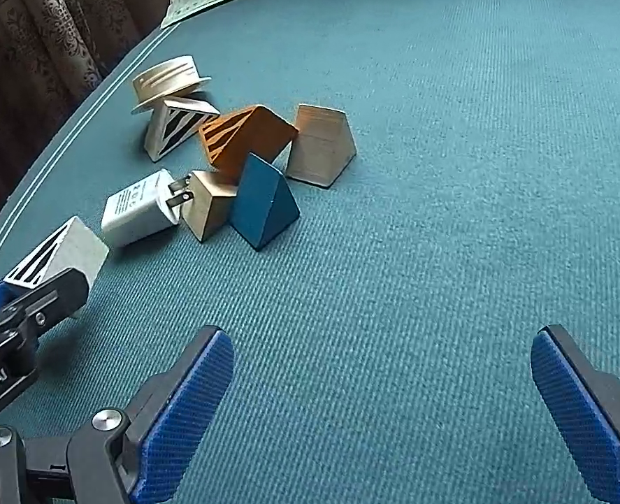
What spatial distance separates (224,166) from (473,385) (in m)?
0.157

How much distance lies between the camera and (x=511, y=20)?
0.263 metres

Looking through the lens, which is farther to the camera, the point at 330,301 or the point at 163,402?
the point at 330,301

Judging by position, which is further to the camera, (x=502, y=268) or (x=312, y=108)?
(x=312, y=108)

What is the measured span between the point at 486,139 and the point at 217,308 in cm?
15.7

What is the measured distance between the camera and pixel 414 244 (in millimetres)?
180

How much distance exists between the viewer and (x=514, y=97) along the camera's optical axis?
0.213m

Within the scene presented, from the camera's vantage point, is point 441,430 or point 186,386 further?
point 441,430

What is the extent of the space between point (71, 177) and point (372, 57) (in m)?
0.256

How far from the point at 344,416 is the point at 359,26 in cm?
29.4

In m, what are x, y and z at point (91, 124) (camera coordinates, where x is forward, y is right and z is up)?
(0.363, -0.215, 0.115)

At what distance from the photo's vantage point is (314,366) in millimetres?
162

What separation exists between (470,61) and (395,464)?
0.240m

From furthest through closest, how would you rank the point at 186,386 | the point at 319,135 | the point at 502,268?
the point at 319,135 > the point at 502,268 > the point at 186,386

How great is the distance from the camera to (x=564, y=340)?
0.093 m

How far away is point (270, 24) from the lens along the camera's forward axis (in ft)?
1.208

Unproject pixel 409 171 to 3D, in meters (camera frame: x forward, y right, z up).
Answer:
(0.204, 0.048, 0.039)

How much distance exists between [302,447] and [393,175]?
5.24 inches

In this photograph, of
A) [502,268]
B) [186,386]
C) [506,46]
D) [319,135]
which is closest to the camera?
[186,386]

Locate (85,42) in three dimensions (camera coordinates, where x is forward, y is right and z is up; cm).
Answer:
(62.5, -41.7, 35.0)

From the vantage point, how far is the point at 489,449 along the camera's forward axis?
12.3 cm

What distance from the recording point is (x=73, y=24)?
582mm

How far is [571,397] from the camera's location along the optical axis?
8.1 cm
